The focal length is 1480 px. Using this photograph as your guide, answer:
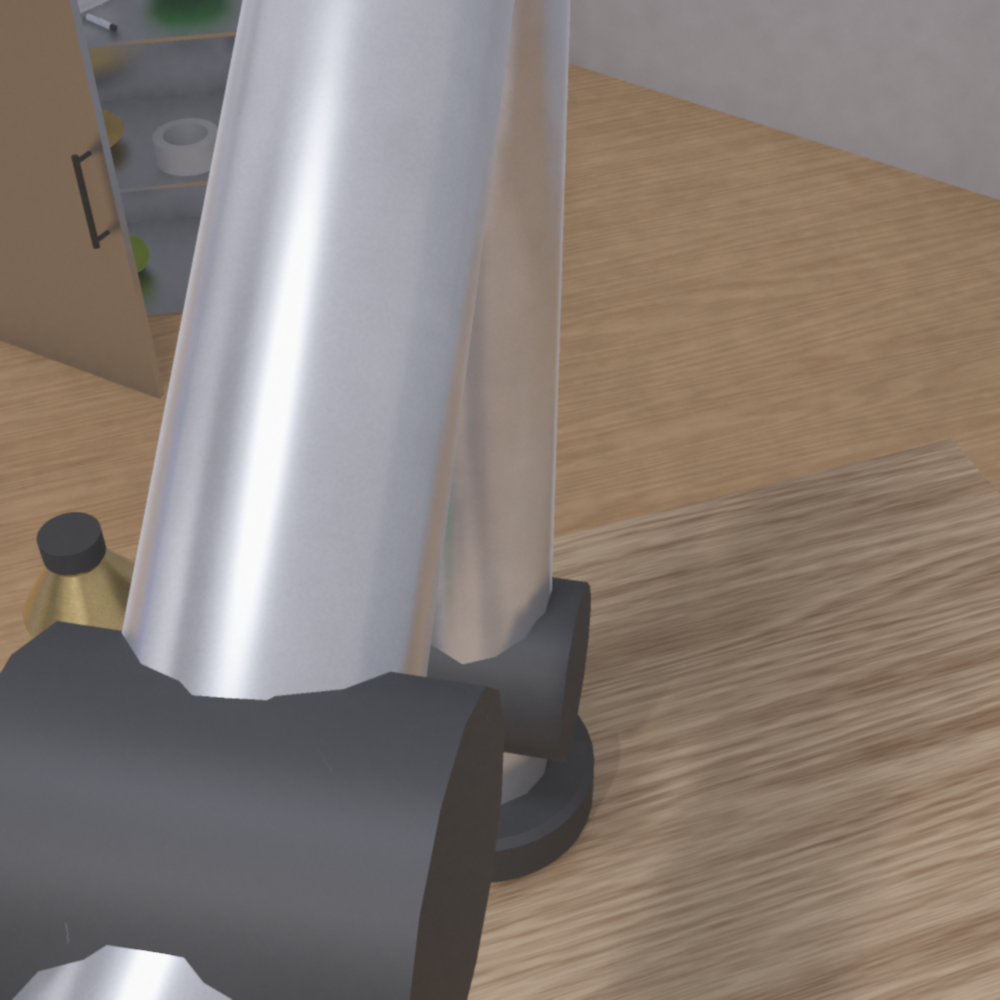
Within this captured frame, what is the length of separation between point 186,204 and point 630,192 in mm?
871

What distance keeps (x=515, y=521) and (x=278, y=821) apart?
0.356m

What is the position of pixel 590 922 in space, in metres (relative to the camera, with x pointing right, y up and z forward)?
(0.044, -0.204, 0.717)

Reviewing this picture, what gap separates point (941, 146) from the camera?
9.544 feet

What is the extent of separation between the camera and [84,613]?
706 mm

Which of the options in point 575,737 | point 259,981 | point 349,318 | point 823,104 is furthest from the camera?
point 823,104

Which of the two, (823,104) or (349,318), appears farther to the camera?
(823,104)

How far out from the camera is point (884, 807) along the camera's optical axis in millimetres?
762

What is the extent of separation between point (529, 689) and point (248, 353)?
0.373 meters

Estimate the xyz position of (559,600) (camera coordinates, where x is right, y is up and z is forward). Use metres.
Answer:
(0.027, -0.045, 0.669)

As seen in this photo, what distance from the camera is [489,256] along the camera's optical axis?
537 mm

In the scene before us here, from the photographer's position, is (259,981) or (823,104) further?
(823,104)

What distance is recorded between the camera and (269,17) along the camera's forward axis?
13.15 inches

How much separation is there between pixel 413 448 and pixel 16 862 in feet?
0.366

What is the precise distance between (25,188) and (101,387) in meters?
0.364

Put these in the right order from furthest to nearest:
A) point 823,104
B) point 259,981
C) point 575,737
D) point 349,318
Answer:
point 823,104, point 575,737, point 349,318, point 259,981

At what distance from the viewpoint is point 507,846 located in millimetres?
712

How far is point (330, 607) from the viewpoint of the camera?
0.957ft

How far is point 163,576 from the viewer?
297 mm

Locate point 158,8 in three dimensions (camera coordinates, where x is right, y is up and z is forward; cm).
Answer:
(-55.2, 79.5, 239.7)

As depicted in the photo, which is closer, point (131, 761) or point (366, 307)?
point (131, 761)

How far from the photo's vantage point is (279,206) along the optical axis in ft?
1.030

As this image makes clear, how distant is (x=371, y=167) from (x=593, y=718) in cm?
53.3
